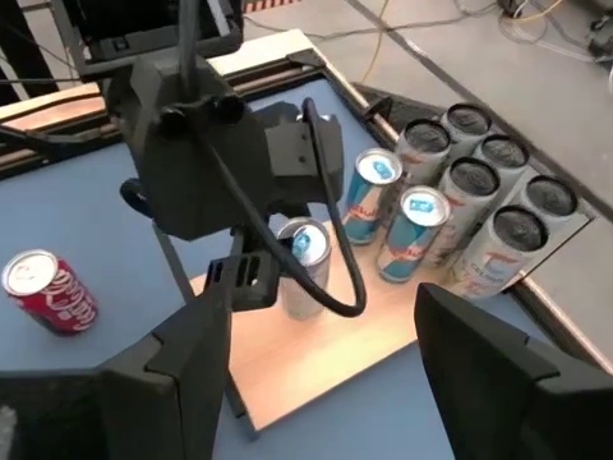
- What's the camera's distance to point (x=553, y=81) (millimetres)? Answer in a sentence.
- Point (x=553, y=81) sits about 2503 mm away.
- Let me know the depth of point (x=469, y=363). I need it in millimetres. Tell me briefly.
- About 80 mm from the camera.
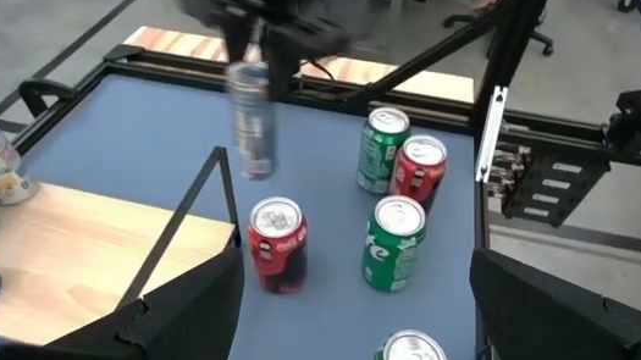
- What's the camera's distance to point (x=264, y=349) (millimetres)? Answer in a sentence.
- Point (x=264, y=349) sits about 452 mm away.
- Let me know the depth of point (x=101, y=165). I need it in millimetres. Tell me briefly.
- About 643 mm from the camera.
